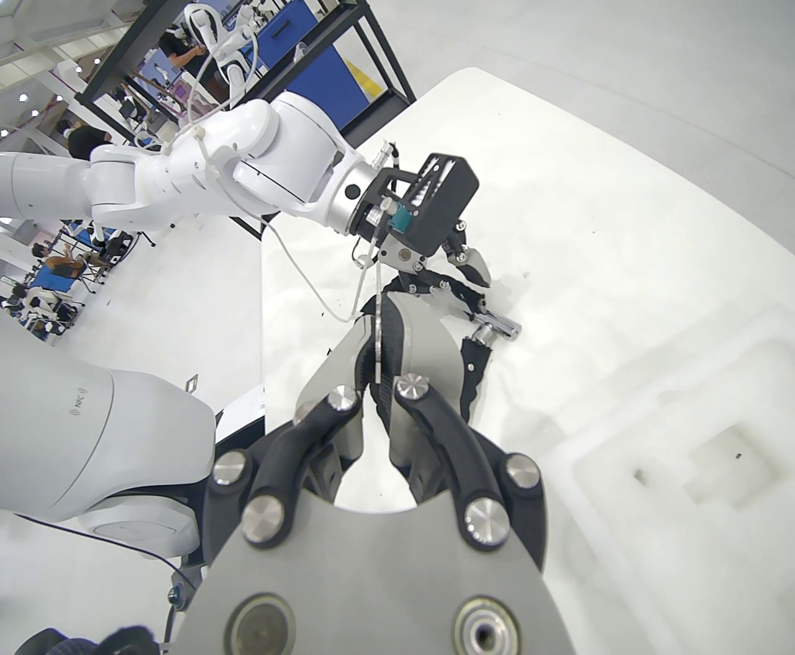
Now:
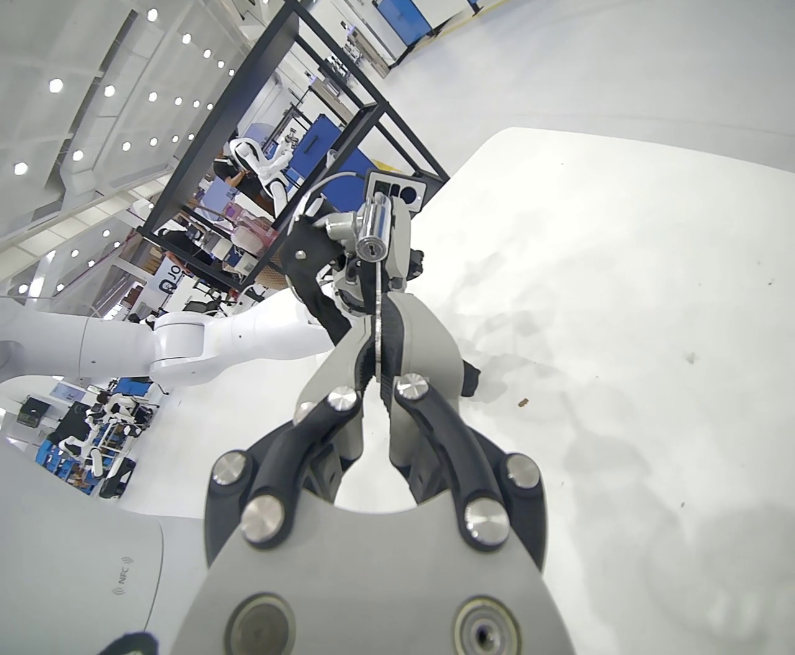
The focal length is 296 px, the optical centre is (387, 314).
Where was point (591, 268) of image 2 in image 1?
[491, 205]
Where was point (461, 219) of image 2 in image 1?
[411, 146]
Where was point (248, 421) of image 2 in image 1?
[185, 325]
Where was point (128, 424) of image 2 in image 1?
[49, 320]
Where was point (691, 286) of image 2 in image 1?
[547, 227]
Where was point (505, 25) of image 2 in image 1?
out of view
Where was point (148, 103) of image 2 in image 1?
out of view
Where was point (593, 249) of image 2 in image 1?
[498, 190]
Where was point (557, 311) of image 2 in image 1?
hidden
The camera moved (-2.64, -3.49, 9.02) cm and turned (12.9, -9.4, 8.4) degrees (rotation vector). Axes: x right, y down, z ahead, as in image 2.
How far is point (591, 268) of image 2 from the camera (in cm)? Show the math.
Same point in image 1: (491, 205)
Lens distortion: too large to triangulate
Depth by eye ≈ 29.8 cm
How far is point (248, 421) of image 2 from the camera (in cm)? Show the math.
Same point in image 1: (185, 325)
Lens distortion: small
Corrected for the turn = (185, 325) rotated by (-12.9, 9.4, -8.4) degrees = (251, 414)
Parallax in y = 414 - 421 = -7 px, too small to triangulate
Depth by eye ≈ 237.5 cm
